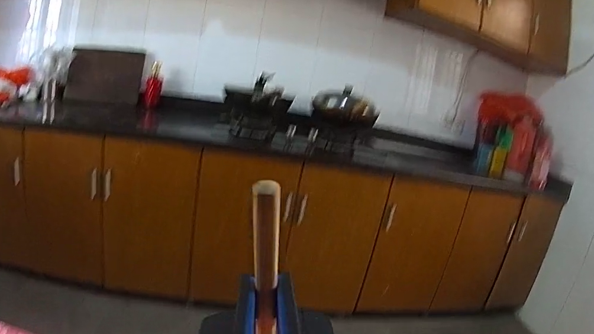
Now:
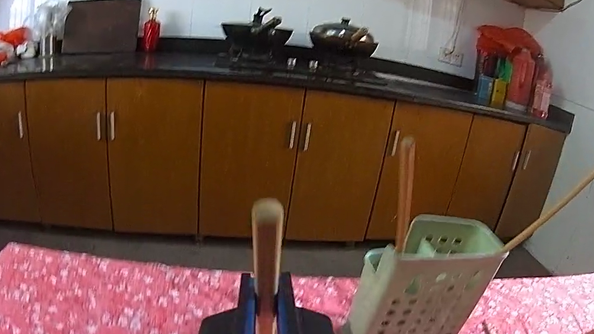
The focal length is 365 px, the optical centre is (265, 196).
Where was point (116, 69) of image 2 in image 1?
[115, 128]
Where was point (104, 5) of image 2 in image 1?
[108, 55]
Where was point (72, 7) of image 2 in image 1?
[77, 54]
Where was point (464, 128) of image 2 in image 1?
[460, 202]
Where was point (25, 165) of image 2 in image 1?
[20, 212]
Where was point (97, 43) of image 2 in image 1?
[99, 93]
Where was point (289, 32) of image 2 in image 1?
[290, 101]
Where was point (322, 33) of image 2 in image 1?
[324, 104]
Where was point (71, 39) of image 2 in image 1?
[73, 87]
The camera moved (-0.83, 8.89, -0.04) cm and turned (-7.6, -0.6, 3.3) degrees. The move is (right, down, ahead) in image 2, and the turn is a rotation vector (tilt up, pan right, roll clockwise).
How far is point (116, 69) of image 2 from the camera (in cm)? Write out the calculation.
Same point in image 1: (115, 128)
Lens distortion: too large to triangulate
Estimated depth ≈ 124.1 cm
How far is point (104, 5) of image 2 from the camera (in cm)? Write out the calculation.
Same point in image 1: (108, 55)
Lens distortion: too large to triangulate
Estimated depth ≈ 154.2 cm
